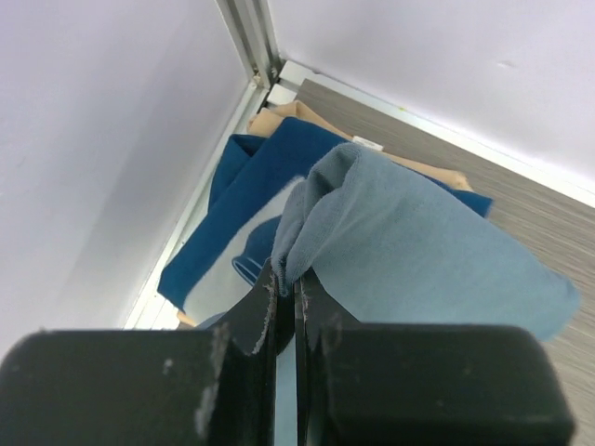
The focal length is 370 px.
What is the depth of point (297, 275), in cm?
12.2
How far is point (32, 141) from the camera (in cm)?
18.5
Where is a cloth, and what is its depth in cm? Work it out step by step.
Location: (258, 169)
Opposite edges: (180, 308), (299, 120)
Size in pixels = √((299 − 180)² + (308 − 120)²) = 222 px
Real size ≈ 19.6 cm
Depth = focal length × real size / size in pixels = 370 × 19.6 / 222 = 32.7 cm
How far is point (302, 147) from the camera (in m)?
0.325
